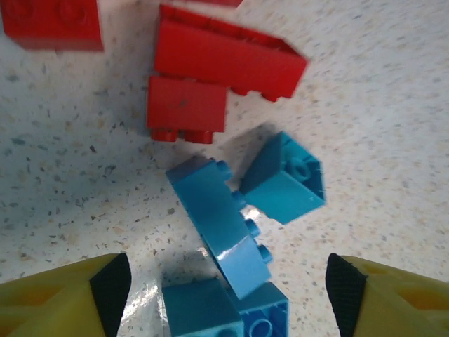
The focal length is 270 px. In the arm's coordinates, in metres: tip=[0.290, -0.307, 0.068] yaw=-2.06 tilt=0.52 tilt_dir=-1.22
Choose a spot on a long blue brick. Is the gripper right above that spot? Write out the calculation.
Long blue brick: at (223, 232)
Going straight down, the gripper lands at: (207, 243)
Gap right in the image ≈ 0.007 m
Gap up in the image ≈ 0.004 m
Image right, in the arm's axes = (cos(yaw), sin(yaw)) = (cos(-2.06), sin(-2.06)) = (-0.470, -0.883)
Image up, in the arm's axes = (-sin(yaw), cos(yaw)) = (0.883, -0.470)
Move = gap right × image right + gap up × image up = 0.007 × (-0.470, -0.883) + 0.004 × (0.883, -0.470) = (0.000, -0.008) m
Goal = tip + move = (0.290, -0.307) + (0.000, -0.008) = (0.290, -0.315) m
Distance to move = √(0.000² + (-0.008)²) = 0.008 m
Lined up (within 0.02 m)? 0.008 < 0.02, so yes
